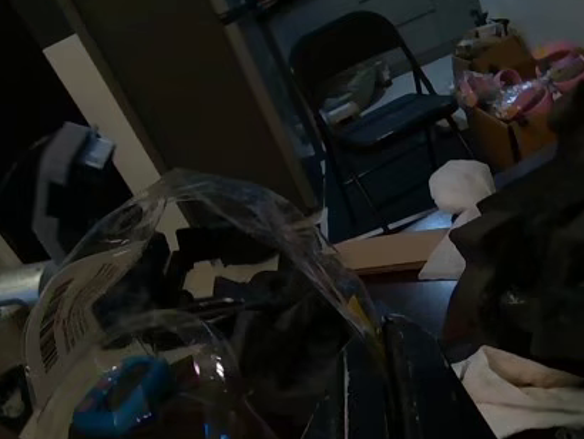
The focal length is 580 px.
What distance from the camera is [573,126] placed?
1.036ft

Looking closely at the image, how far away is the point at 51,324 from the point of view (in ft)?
0.529

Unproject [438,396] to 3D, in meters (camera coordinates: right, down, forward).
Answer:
(0.020, 0.024, 0.075)

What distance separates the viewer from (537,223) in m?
0.286

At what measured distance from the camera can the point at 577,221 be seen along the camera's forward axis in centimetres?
27.5

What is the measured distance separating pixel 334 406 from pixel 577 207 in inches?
10.02

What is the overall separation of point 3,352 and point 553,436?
346 millimetres

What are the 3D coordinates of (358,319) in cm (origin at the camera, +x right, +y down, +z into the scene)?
(1.2, 1.8, 10.1)

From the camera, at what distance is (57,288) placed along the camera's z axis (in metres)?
0.160

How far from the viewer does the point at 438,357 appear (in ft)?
0.278

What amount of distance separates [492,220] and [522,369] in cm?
8.2

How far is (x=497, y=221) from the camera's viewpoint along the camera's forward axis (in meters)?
0.284

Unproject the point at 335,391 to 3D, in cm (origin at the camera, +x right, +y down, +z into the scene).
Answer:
(0.6, 2.5, 8.3)

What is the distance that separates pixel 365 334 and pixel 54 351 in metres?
0.101

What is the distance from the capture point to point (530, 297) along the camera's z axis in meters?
0.256

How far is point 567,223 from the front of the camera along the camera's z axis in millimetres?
281
